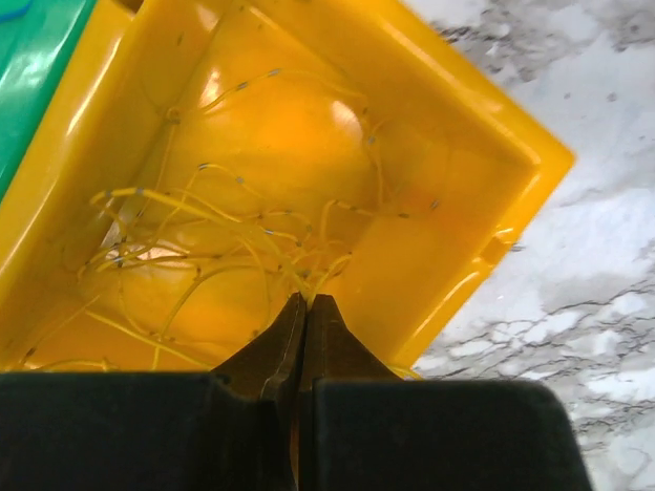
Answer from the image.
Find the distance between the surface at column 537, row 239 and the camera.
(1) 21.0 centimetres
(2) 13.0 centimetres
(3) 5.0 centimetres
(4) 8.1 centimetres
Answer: 1
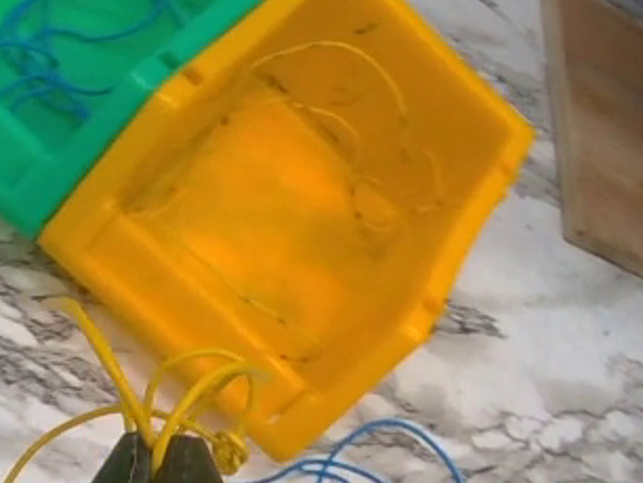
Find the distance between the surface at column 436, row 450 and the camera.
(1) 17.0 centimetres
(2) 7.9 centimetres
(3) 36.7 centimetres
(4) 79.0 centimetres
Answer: 3
